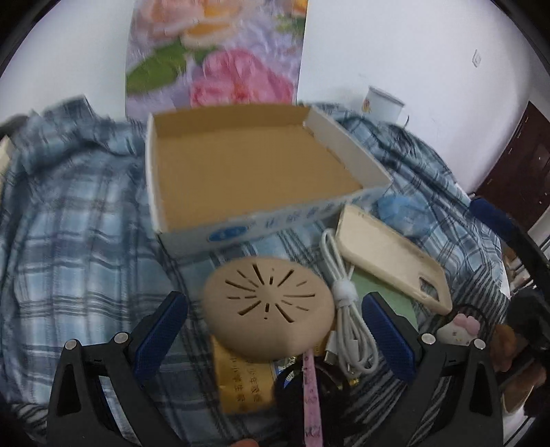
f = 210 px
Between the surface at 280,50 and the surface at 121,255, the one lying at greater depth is the surface at 280,50.
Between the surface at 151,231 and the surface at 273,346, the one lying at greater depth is the surface at 151,231.
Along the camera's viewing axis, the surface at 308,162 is 26 cm out.
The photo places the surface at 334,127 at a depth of 27 cm.
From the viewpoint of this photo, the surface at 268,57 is 27 cm away.
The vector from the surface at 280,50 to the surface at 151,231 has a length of 34 cm.
